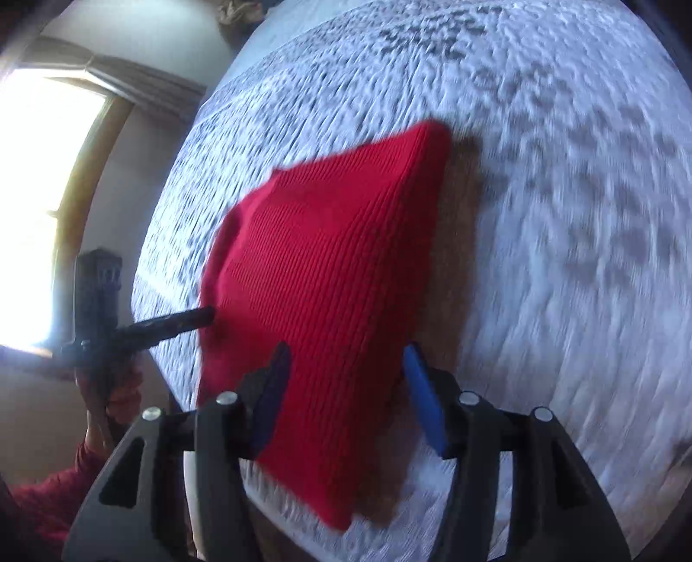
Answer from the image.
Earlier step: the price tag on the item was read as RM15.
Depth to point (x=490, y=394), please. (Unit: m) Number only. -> 0.119
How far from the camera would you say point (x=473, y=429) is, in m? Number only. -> 0.060
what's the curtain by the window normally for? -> It's used to block light and give privacy.
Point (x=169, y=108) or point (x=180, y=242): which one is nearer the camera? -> point (x=180, y=242)
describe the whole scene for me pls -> A red ribbed piece of fabric lies on a pale, patterned, quilted-looking bed cover, with the camera's gripper fingers in front of it. On the left, a hand in a red sleeve holds a black device that reaches toward the fabric. Behind that there's a bright window with a curtain.
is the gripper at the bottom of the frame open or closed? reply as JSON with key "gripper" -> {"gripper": "open"}
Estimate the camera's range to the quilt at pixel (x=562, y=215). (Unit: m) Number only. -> 0.112
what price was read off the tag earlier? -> RM15
